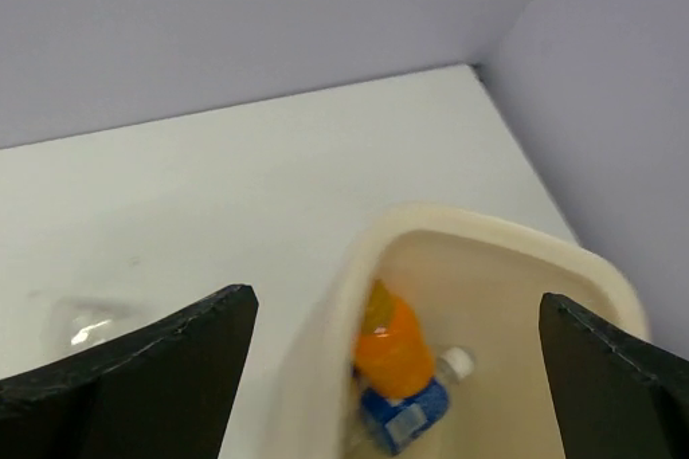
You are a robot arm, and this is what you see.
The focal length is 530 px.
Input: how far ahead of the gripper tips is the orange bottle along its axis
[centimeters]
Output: 11
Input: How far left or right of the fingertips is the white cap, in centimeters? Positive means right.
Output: 4
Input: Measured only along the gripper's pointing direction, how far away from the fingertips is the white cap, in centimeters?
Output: 14
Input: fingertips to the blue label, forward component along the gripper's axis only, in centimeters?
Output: 8
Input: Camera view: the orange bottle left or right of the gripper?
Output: left
